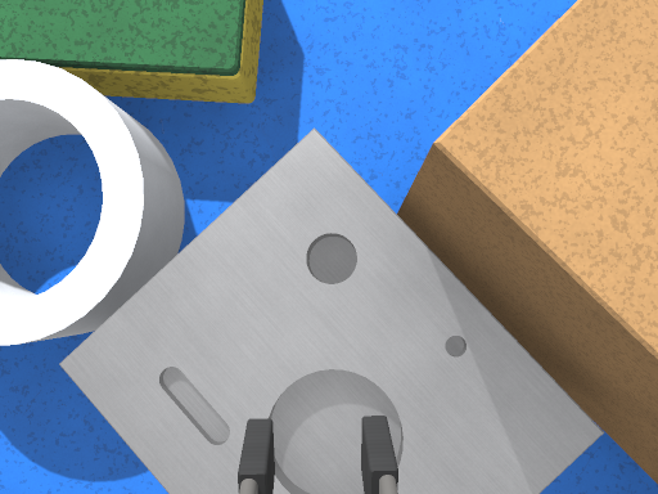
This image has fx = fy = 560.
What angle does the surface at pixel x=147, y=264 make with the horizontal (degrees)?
90°

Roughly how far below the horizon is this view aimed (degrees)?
85°

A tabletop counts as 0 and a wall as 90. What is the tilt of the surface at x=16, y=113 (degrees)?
90°

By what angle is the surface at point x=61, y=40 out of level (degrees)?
0°

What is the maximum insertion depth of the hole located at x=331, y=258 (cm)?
1 cm

